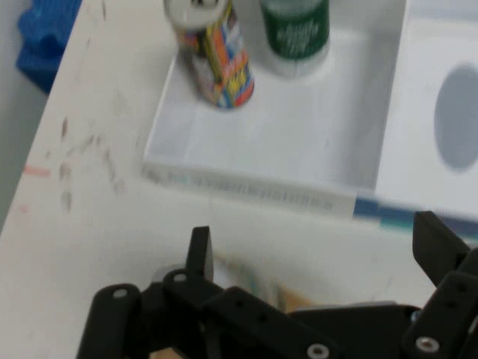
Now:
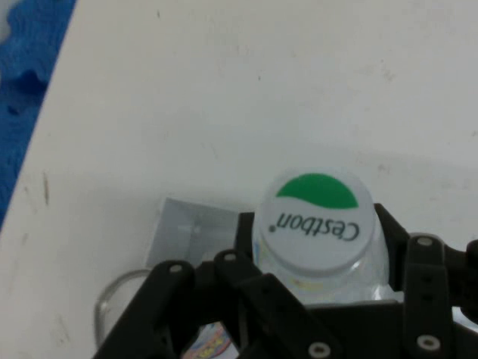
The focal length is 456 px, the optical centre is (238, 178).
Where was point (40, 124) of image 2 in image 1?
out of view
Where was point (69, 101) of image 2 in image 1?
out of view
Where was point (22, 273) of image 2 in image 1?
[86, 70]
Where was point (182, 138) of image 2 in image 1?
out of view
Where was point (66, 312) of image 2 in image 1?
[124, 93]
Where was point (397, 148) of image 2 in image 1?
out of view
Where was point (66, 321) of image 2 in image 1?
[124, 99]
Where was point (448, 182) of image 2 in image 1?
out of view
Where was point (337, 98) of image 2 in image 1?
out of view
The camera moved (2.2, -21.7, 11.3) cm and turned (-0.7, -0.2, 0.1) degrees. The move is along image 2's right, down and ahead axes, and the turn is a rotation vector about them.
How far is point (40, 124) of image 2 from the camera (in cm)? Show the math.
Same point in image 1: out of view, so can't triangulate
Depth by eye ≈ 46.5 cm
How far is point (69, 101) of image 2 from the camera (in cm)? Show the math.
Same point in image 1: out of view, so can't triangulate
Depth by eye ≈ 46.7 cm
